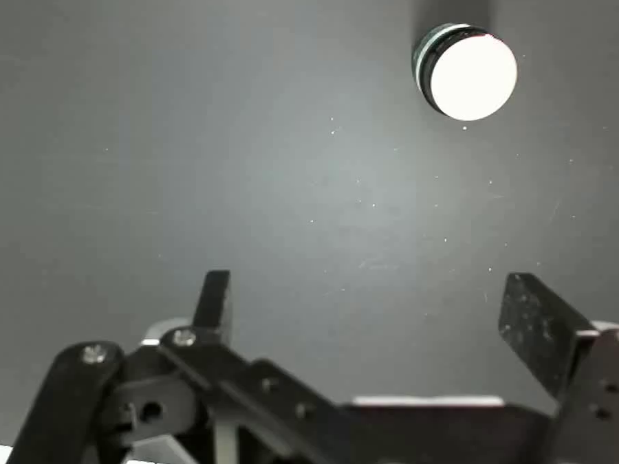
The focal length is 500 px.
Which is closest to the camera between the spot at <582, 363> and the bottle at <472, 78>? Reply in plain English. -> Going with the spot at <582, 363>.
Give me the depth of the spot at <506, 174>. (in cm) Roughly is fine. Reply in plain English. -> Its depth is about 50 cm.
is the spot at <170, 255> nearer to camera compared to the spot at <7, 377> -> yes
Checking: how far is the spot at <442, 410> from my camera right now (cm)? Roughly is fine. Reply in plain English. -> Looks like 10 cm.
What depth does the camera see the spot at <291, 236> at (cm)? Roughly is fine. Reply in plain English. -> I'd say 54 cm.
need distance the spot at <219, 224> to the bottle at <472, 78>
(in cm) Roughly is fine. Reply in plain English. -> Straight line: 30 cm.
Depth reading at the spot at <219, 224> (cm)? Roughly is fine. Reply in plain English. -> Estimated at 55 cm.
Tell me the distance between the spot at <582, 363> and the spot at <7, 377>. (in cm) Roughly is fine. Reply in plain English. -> Roughly 77 cm.
